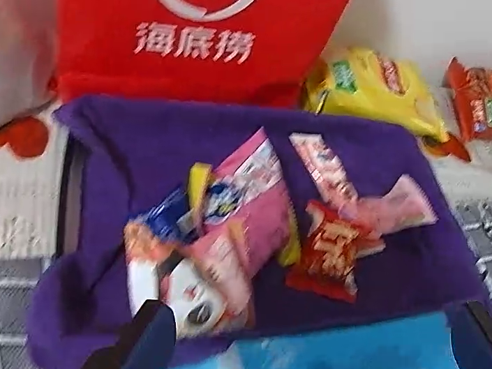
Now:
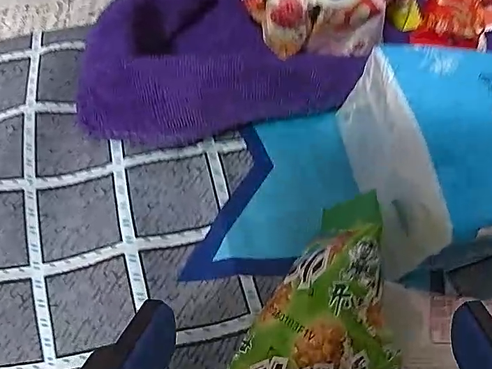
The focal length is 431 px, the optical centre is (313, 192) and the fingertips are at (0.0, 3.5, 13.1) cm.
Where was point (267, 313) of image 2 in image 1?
out of view
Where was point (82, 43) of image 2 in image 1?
[26, 282]
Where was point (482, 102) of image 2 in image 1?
out of view
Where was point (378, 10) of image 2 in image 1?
[238, 314]
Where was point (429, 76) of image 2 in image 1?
out of view
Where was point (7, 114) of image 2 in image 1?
out of view
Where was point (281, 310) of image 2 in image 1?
out of view
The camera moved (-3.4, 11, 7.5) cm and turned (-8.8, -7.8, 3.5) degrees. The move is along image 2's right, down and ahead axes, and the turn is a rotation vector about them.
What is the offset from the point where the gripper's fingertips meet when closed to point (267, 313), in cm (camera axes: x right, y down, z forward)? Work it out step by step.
Match in image 1: out of view, so can't triangulate
Depth by eye ≈ 13.0 cm
Right of the camera ≈ -1.4 cm
Down from the camera ≈ 3.8 cm
From the fingertips = (right, down, depth) - fingertips = (-1.4, 3.8, 13.0) - (0.0, 3.5, 13.1) = (-1.4, 0.3, -0.1) cm
Would the fingertips close on that exact spot? yes
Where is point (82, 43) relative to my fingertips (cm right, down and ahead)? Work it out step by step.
Match in image 1: (26, 282)
Lens distortion: too large to triangulate
Depth by eye ≈ 19.4 cm
Right of the camera ≈ -12.2 cm
Down from the camera ≈ -7.9 cm
From the fingertips = (right, down, depth) - fingertips = (-12.2, -7.9, 19.4) - (0.0, 3.5, 13.1) = (-12.2, -11.4, 6.3) cm
Would the fingertips close on that exact spot? no
